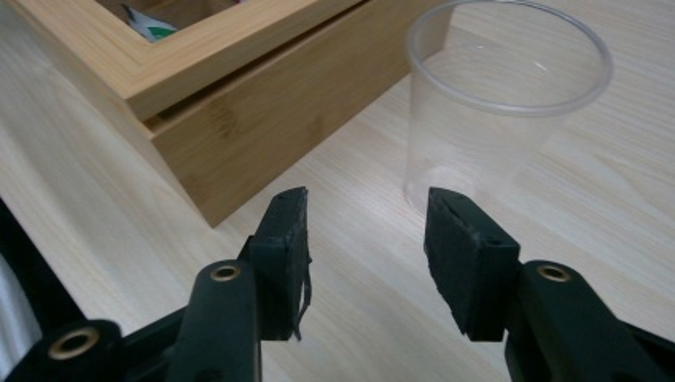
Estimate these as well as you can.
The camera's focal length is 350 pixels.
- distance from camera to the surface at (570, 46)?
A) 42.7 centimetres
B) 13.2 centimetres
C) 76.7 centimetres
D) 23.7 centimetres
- B) 13.2 centimetres
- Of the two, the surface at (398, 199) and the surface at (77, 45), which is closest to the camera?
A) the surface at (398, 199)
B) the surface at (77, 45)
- B) the surface at (77, 45)
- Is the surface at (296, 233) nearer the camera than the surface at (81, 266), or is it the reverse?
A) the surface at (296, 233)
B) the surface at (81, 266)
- A) the surface at (296, 233)
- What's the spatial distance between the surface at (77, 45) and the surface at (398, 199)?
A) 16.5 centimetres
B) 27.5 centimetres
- A) 16.5 centimetres
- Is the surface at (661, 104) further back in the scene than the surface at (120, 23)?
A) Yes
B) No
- A) Yes
